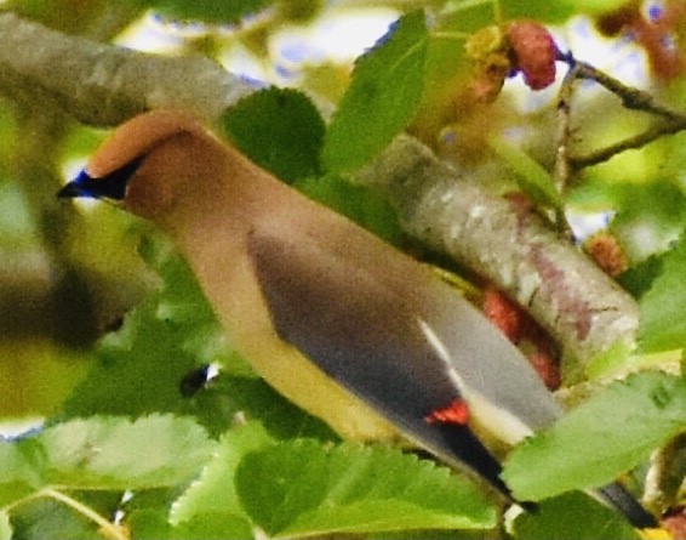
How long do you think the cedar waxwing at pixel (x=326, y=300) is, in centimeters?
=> 16 cm.
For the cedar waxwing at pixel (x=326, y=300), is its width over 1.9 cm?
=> Yes.
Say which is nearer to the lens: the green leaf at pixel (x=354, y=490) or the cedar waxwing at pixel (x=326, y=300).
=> The green leaf.
